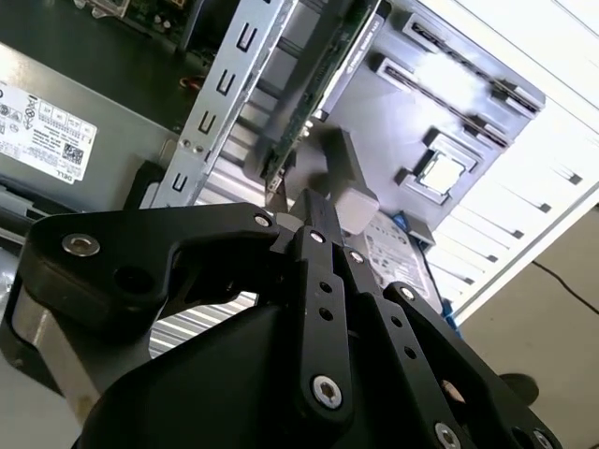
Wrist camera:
Relative to point (588, 244), point (566, 331) is further back by 11 in.
The segment joining point (123, 299) and point (588, 244) has a length of 67 in.
Taking depth into account, point (509, 103) and point (303, 239) are 11 in apart.
From the viewpoint of this photo, point (509, 103) is 12 in away.
